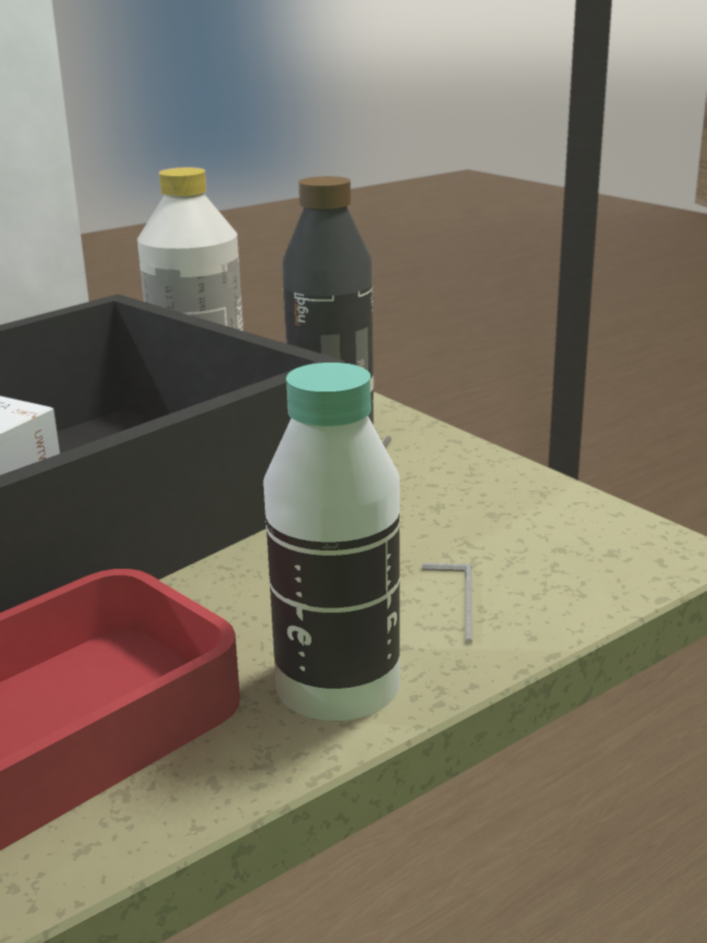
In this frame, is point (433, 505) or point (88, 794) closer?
point (88, 794)

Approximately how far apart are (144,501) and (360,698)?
0.148m

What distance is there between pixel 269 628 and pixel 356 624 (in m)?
0.087

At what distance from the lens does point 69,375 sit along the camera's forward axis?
0.690 metres

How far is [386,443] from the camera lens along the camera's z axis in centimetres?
66.8

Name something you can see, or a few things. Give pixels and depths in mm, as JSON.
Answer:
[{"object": "bottle", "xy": [333, 550], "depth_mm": 401}]

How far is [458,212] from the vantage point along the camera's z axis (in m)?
5.604

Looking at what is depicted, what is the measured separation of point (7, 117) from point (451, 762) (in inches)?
31.73

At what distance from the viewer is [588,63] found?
1.960 meters

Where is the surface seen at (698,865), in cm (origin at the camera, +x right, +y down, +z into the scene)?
(49.1, 56.1, 159.5)

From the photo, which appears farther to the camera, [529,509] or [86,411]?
[86,411]

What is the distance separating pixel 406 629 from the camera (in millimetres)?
490

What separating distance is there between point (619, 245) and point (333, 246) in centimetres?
451.6

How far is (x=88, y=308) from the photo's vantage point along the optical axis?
2.253 ft

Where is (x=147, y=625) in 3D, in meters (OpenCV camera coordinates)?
(-0.089, 0.066, 0.482)

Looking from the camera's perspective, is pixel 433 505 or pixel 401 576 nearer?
pixel 401 576

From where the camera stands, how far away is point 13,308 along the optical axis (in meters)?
1.080

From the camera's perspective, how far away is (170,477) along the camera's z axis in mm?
520
